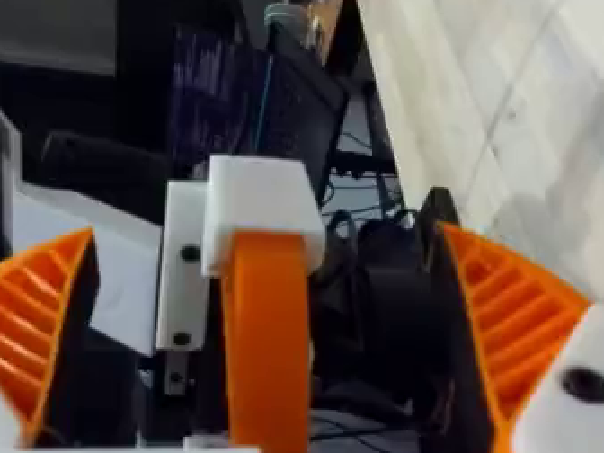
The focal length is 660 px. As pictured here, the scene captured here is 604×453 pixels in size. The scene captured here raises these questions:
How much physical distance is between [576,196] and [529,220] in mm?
43

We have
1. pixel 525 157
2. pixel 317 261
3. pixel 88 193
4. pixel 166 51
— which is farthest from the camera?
pixel 166 51

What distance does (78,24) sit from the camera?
309.6 cm

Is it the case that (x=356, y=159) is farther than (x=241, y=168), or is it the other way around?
(x=356, y=159)

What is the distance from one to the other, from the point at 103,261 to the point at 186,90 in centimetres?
94.4

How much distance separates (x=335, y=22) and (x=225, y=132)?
35.9cm

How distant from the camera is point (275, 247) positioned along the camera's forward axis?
0.590 ft

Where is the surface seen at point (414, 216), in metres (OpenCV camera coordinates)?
(0.088, -0.008, 0.529)

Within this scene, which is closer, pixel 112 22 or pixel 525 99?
pixel 525 99

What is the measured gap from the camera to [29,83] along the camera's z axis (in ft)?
10.785

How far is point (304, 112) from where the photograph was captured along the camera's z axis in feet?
3.335

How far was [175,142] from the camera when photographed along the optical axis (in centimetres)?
125.0

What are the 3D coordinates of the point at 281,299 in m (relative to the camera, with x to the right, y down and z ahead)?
(-0.006, 0.019, 0.171)

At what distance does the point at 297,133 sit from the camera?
1.041 metres

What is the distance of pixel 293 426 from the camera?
0.541 ft

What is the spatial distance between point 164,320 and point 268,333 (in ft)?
0.329

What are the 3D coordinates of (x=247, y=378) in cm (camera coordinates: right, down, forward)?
(-1.4, 3.8, 16.5)

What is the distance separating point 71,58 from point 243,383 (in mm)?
3424

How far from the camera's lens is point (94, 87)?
3.353 m

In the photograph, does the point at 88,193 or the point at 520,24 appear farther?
the point at 520,24

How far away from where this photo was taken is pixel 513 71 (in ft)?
1.332

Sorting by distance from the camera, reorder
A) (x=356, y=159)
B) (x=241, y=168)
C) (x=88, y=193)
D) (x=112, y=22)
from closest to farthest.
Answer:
1. (x=241, y=168)
2. (x=88, y=193)
3. (x=356, y=159)
4. (x=112, y=22)

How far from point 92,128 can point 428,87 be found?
2.947 meters
